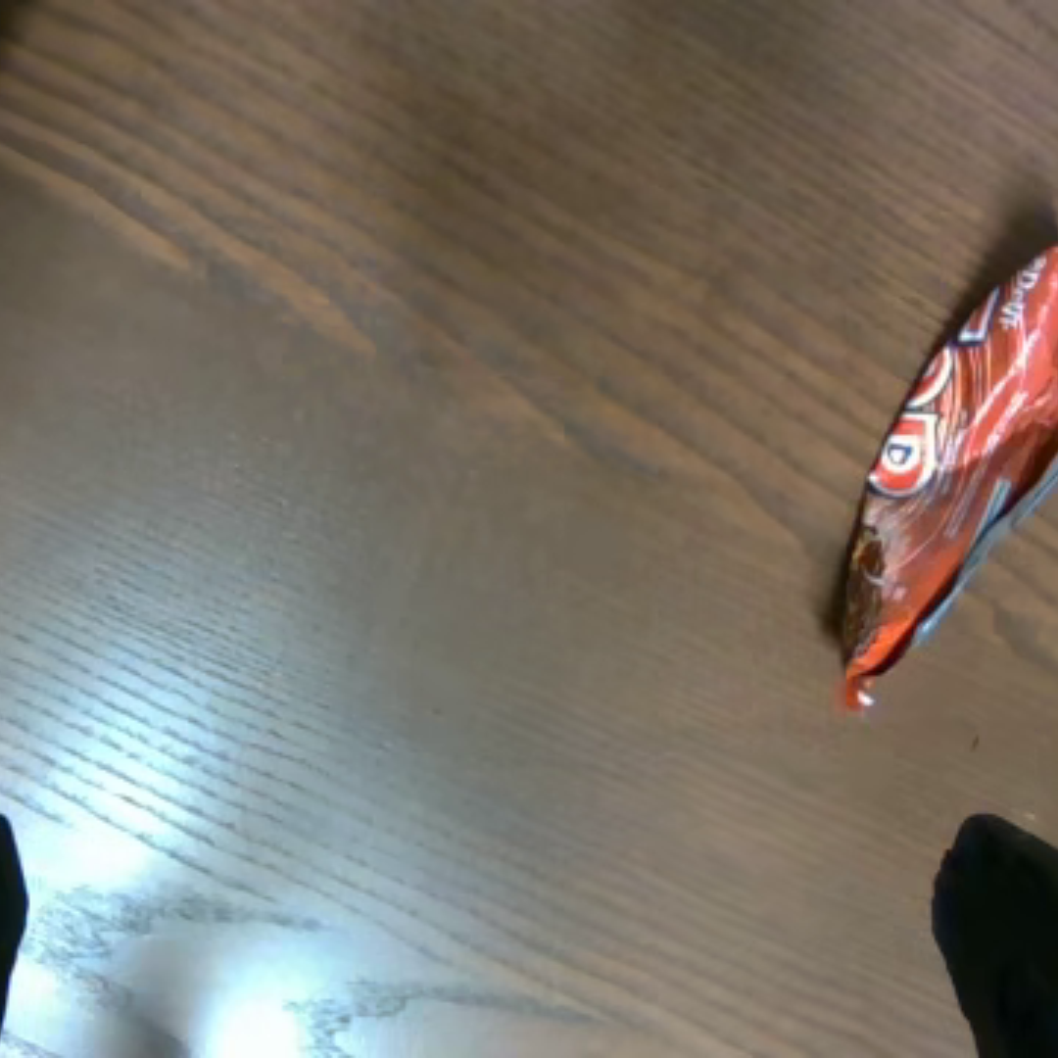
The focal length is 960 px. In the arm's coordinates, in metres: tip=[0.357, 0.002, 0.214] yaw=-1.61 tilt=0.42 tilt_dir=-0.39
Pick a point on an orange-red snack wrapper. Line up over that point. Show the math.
Orange-red snack wrapper: pixel (994, 427)
Where the gripper would land: (371, 589)
Gap right in the picture: about 0.203 m
Gap up in the picture: about 0.056 m
Picture right, in the arm's axes = (cos(yaw), sin(yaw)) = (cos(-1.61), sin(-1.61)) = (-0.039, -0.999)
Picture up, in the arm's axes = (-sin(yaw), cos(yaw)) = (0.999, -0.039)
Move = gap right * picture right + gap up * picture up = 0.203 * (-0.039, -0.999) + 0.056 * (0.999, -0.039) = (0.048, -0.205) m
Target = tip + move = (0.357, 0.002) + (0.048, -0.205) = (0.405, -0.203) m
Length of the move = sqrt(0.048^2 + (-0.205)^2) = 0.211 m
Lined up before the move (within 0.02 m)? 0.211 >= 0.02, so no
